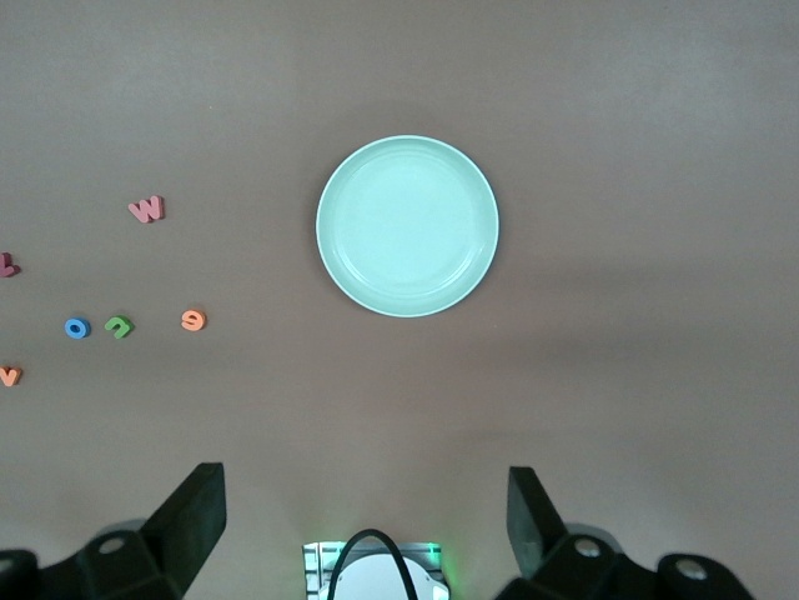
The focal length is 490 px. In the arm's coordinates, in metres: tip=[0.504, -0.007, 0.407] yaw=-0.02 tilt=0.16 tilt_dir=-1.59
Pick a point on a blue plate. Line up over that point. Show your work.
Blue plate: pixel (406, 218)
Where the gripper would land: (389, 257)
Error right in the picture ~ 0.020 m
Error up in the picture ~ 0.045 m
Picture right, in the arm's axes = (cos(yaw), sin(yaw)) = (cos(-0.02), sin(-0.02)) = (1.000, -0.020)
Picture up, in the arm's axes = (-sin(yaw), cos(yaw)) = (0.020, 1.000)
Move = error right * picture right + error up * picture up = 0.020 * (1.000, -0.020) + 0.045 * (0.020, 1.000) = (0.021, 0.045) m
New position = tip + move = (0.504, -0.007) + (0.021, 0.045) = (0.525, 0.038) m
Distance to move = sqrt(0.021**2 + 0.045**2) = 0.050 m
Lined up before the move (within 0.02 m)? 0.050 >= 0.02, so no
